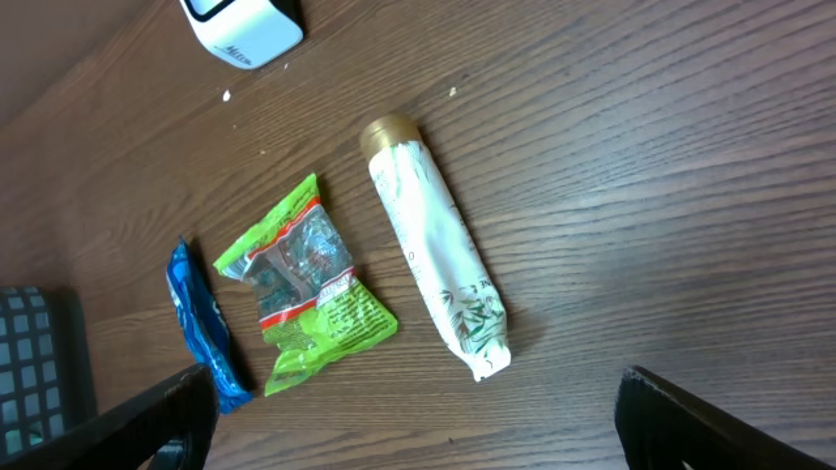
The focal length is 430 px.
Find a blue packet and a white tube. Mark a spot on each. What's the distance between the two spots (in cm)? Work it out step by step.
Blue packet: pixel (201, 321), depth ≈ 45.4 cm
White tube: pixel (460, 294), depth ≈ 30.0 cm
Offset in the image plane ≈ 26.7 cm
Depth offset = 45.4 − 30.0 = 15.4 cm
Total distance = √(offset in the image plane² + depth offset²) = √(26.7² + 15.4²) = 30.8 cm
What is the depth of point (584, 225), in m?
0.30
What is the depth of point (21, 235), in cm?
71.8
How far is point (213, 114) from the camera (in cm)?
47.8
